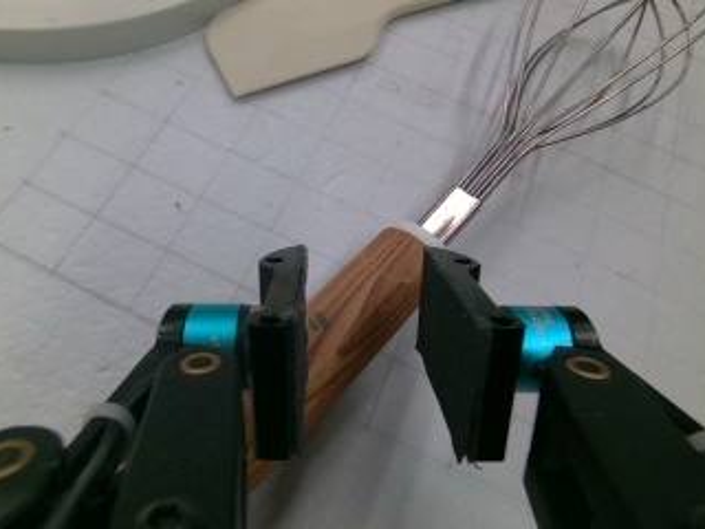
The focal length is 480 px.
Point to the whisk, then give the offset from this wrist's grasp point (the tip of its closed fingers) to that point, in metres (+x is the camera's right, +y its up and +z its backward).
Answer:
(377, 303), offset (0.005, -0.001, 0.005)

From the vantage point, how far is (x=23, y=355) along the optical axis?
0.377ft

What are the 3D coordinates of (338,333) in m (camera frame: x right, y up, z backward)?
(-0.003, -0.015, -0.102)

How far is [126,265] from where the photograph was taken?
129 mm

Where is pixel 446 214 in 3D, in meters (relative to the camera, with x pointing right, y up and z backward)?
(0.029, 0.016, -0.154)

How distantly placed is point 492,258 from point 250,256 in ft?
0.25

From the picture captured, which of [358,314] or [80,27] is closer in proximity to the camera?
[358,314]

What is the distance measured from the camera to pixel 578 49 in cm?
20.1

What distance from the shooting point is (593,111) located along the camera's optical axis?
0.618ft

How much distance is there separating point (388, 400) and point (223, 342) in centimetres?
6.7

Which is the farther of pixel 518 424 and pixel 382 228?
pixel 382 228

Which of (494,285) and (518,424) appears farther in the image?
(494,285)

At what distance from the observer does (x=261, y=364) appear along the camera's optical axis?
7.2cm

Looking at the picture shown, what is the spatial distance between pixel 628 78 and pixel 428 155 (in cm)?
10.0

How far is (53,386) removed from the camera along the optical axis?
0.11 metres

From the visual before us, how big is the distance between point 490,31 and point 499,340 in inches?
6.48

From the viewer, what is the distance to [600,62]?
0.20 metres

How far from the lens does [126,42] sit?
15.4 cm
